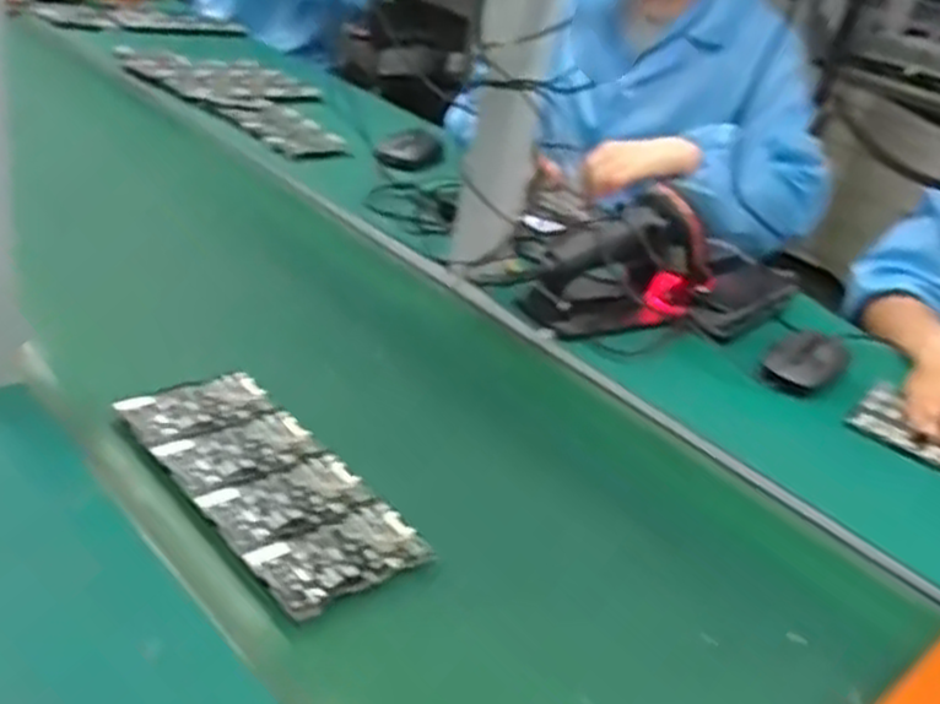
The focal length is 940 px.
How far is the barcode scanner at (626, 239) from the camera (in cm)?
86.0
